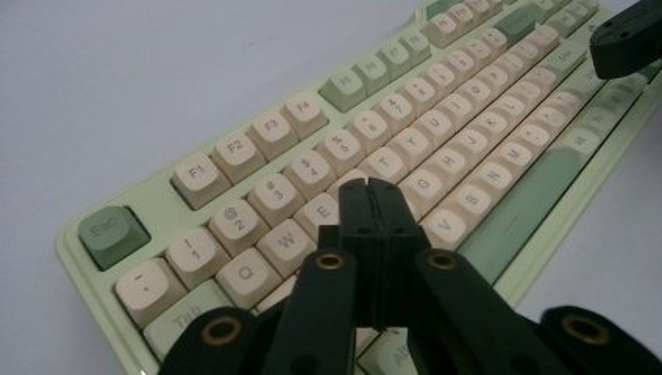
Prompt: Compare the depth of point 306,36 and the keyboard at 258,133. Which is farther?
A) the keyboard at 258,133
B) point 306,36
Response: B) point 306,36

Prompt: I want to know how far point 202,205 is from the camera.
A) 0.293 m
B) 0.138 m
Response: B) 0.138 m

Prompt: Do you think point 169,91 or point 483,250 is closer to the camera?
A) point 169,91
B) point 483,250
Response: B) point 483,250

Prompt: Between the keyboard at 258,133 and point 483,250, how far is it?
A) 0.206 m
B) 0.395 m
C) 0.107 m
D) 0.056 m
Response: C) 0.107 m

